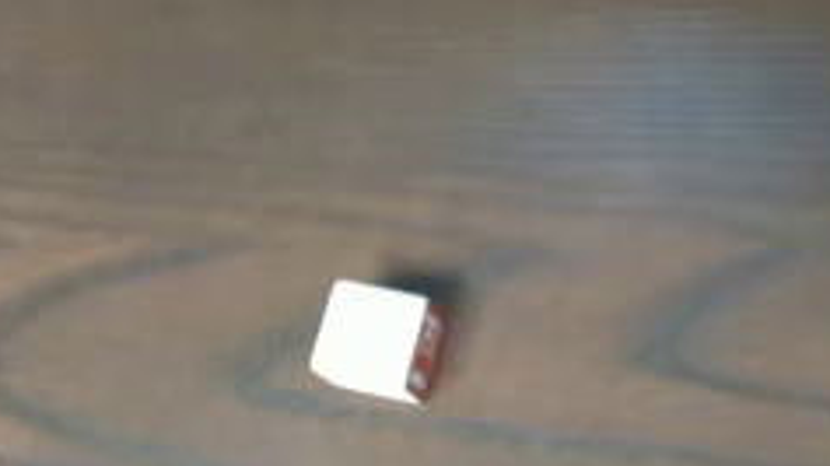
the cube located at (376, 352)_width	4 cm
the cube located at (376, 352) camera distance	35 cm
